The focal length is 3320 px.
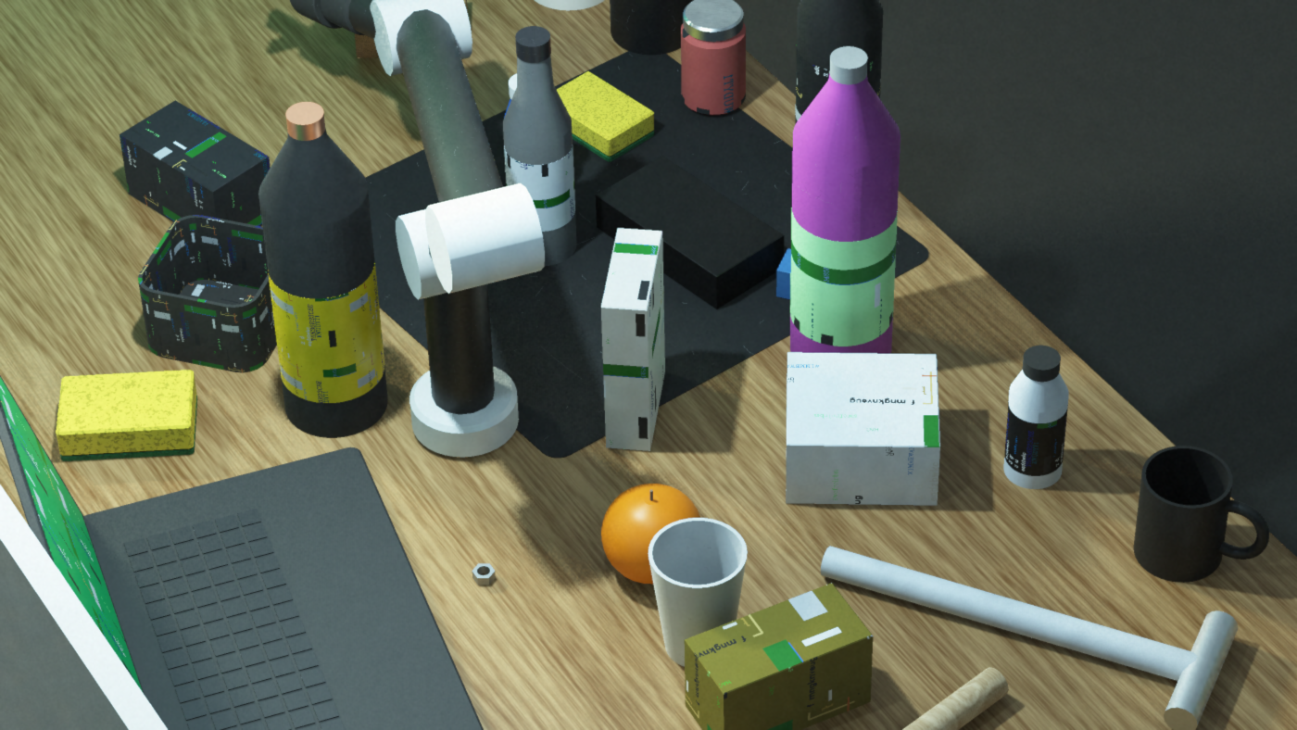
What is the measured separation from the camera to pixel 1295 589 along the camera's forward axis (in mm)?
2652

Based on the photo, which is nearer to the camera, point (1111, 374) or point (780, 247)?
point (780, 247)

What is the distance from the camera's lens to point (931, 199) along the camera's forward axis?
13.466 feet

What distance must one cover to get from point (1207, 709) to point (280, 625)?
727 mm

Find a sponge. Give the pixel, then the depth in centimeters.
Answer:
(605,117), 307.8 centimeters

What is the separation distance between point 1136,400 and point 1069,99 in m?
0.571

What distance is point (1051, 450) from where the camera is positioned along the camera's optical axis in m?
2.717

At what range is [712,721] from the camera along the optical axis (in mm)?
2521

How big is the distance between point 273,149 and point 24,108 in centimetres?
25.2

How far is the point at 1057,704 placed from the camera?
2.565 metres

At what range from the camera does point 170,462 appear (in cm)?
278.5

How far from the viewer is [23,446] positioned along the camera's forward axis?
2.532 m

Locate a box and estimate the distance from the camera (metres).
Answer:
[694, 231], 2.937 metres

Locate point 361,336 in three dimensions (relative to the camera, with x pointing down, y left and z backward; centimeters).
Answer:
(-2.3, 23.7, -274.5)

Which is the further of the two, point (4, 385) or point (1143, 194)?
point (1143, 194)

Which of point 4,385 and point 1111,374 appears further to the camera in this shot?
point 1111,374

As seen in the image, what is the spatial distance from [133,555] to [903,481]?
0.628 meters

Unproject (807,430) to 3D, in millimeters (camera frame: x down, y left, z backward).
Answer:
(53, -129, -2702)

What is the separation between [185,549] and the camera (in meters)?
2.689
